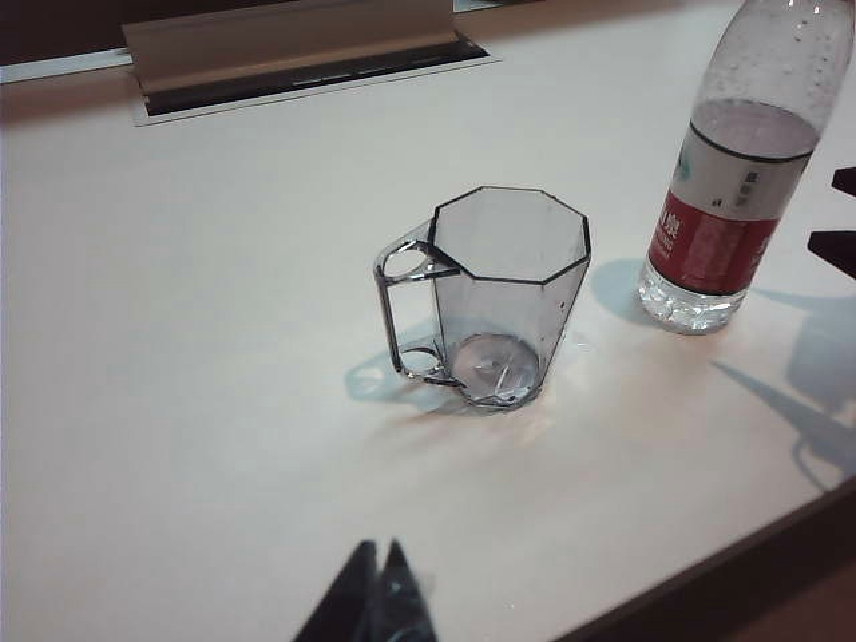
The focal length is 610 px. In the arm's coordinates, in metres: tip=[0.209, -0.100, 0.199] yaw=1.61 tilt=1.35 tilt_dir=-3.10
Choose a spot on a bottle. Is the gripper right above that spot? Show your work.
Bottle: at (777, 67)
Spot straight below the gripper: below the image
Offset right in the image ≈ 0.162 m
Offset up in the image ≈ 0.244 m
Image right, in the arm's axes = (cos(yaw), sin(yaw)) = (cos(1.61), sin(1.61)) = (-0.039, 0.999)
Image up, in the arm's axes = (-sin(yaw), cos(yaw)) = (-0.999, -0.039)
Move = offset right × image right + offset up × image up = 0.162 × (-0.039, 0.999) + 0.244 × (-0.999, -0.039) = (-0.250, 0.152) m
Goal = tip + move = (0.209, -0.100) + (-0.250, 0.152) = (-0.041, 0.052) m
Distance to move = √((-0.250)² + 0.152²) = 0.293 m
Lined up (within 0.02 m)? 0.293 ≥ 0.02, so no
